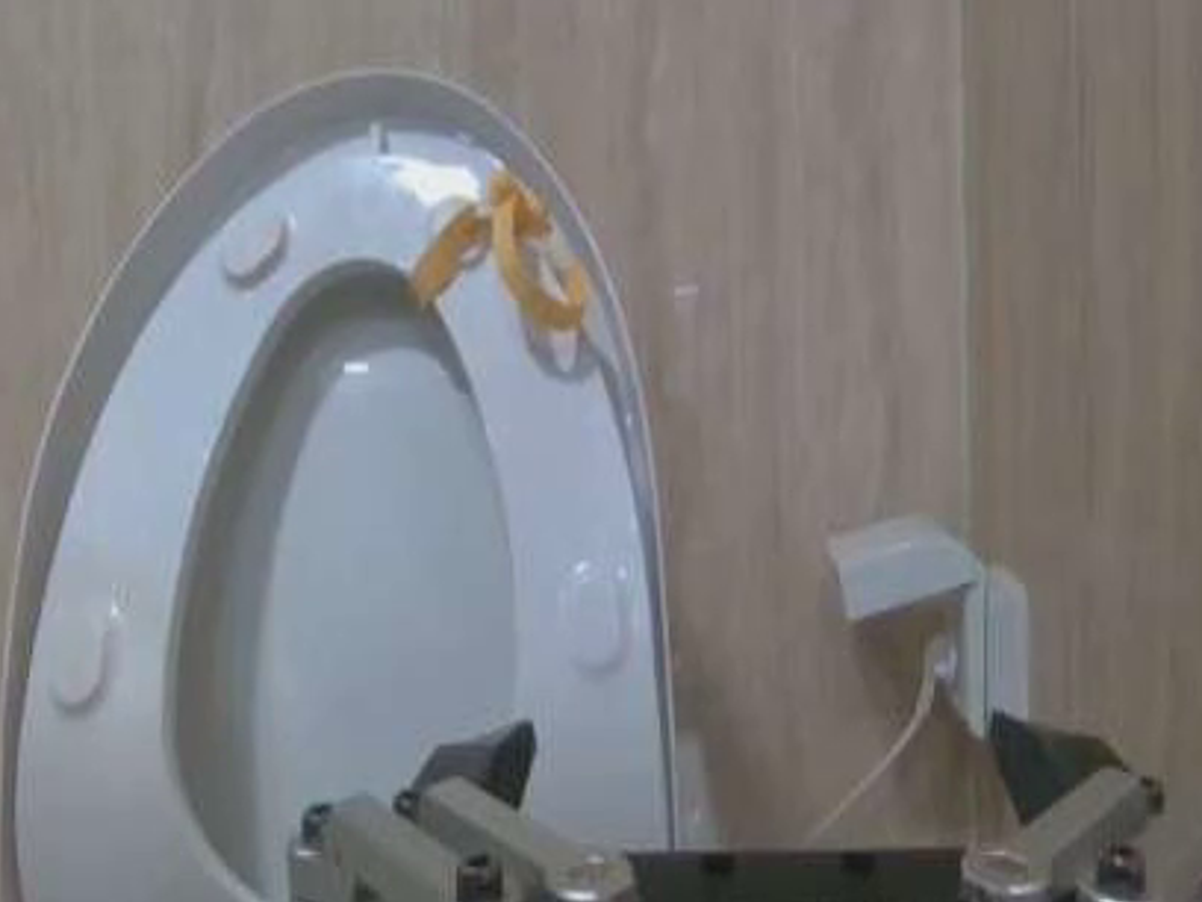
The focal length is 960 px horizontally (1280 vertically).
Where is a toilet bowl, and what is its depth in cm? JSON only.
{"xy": [340, 529], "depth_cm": 62.3}
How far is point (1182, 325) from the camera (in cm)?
53.9
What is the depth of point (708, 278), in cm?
91.5
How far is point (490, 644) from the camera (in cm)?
61.6
